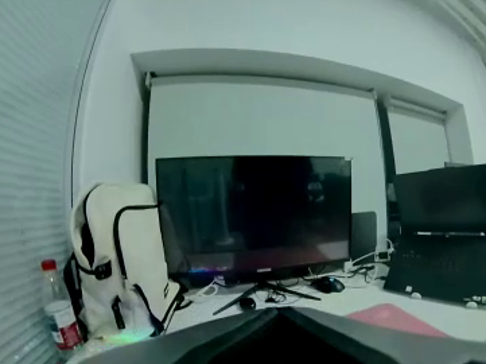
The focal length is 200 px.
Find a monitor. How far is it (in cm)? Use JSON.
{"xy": [240, 219], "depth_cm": 60.2}
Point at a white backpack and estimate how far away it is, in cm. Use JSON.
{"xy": [115, 231], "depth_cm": 37.3}
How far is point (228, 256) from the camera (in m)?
0.60
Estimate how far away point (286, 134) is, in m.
0.99
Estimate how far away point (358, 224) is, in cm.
84.0
